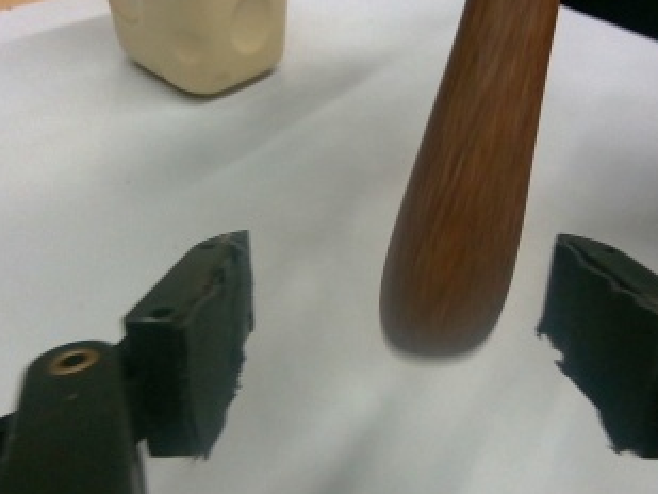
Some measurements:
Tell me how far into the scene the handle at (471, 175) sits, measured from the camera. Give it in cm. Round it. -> 8 cm or so.
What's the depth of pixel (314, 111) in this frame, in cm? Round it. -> Pixel (314, 111) sits about 29 cm away.
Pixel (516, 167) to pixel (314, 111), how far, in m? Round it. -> Looks like 0.22 m.
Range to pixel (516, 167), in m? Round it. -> About 0.08 m.
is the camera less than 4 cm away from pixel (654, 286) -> No.
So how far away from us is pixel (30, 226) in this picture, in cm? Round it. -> I'd estimate 21 cm.
